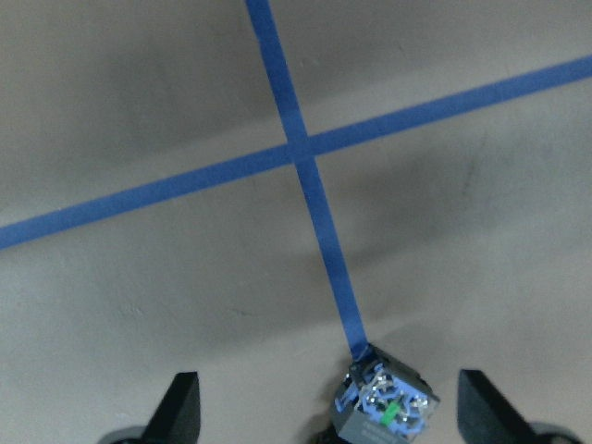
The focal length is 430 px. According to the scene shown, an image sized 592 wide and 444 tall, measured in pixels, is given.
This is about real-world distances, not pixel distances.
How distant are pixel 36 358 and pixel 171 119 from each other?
138 millimetres

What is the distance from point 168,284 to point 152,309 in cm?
1.6

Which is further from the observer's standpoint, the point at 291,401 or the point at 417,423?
the point at 291,401

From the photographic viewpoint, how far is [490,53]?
202 millimetres

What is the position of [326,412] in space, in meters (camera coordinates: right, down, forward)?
(0.014, 0.101, 0.226)

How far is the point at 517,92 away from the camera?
0.205m

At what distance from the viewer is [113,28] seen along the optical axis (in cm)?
19.3

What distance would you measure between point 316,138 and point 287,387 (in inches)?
5.05

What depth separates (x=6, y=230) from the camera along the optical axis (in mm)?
204

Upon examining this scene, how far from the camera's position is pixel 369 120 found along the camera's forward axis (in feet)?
0.668

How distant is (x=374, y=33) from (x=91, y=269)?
176mm

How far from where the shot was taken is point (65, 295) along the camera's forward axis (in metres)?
0.211

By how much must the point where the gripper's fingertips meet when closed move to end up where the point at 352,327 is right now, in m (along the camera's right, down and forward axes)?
(0.015, -0.004, 0.059)

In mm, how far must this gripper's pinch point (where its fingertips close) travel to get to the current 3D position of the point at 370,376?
48

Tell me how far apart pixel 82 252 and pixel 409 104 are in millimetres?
173

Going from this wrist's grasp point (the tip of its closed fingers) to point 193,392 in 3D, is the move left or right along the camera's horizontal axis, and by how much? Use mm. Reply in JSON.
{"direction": "left", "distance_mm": 46}

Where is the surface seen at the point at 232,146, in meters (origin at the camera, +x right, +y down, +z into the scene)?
(-0.032, -0.035, 0.203)

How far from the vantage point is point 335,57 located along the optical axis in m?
0.199

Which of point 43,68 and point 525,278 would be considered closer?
point 43,68

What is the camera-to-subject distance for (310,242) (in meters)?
0.211

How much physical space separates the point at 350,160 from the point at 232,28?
81 millimetres

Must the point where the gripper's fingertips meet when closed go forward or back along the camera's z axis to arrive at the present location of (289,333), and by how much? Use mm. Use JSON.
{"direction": "forward", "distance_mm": 58}

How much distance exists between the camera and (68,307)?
0.212m

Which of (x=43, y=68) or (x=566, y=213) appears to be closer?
(x=43, y=68)

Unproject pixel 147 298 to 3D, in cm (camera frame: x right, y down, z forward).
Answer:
(-7.6, 3.8, 21.3)
